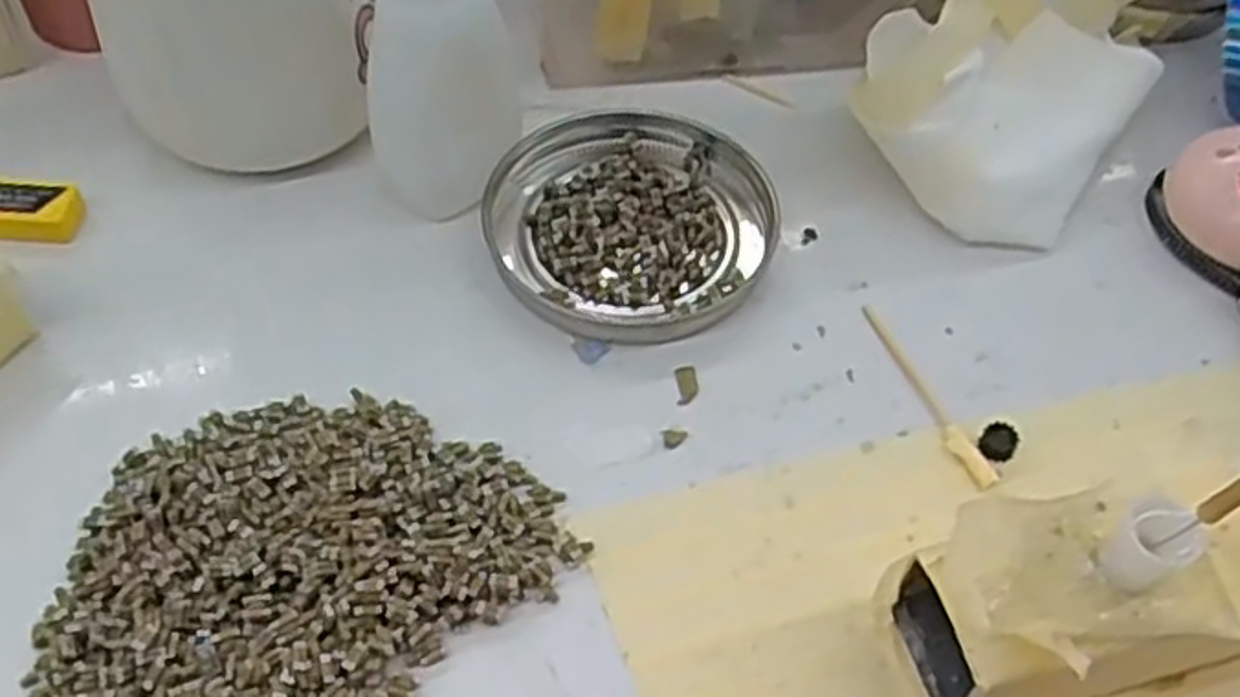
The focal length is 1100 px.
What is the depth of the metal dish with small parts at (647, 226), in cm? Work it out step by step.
Edge pixels: (480, 220), (780, 220)
True size ≈ 8.4 cm
Apparent size = 780 − 480 = 300 px
Depth = focal length × true size ÷ apparent size = 1100 × 8.4 ÷ 300 = 30.8 cm
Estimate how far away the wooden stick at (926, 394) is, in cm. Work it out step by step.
Edge pixels: (862, 311), (995, 484)
True size ≈ 5.5 cm
Apparent size = √((995 − 862)² + (484 − 311)²) = 218 px
Depth = focal length × true size ÷ apparent size = 1100 × 5.5 ÷ 218 = 27.8 cm
